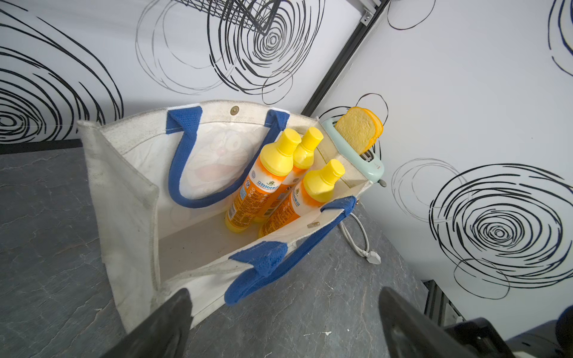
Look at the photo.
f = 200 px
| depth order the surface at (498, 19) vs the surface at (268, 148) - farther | The surface at (498, 19). |
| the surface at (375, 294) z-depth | 51.6 centimetres. |
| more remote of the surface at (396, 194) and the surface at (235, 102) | The surface at (396, 194). |
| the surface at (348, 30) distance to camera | 63.2 centimetres. |
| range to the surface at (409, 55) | 58.6 centimetres. |
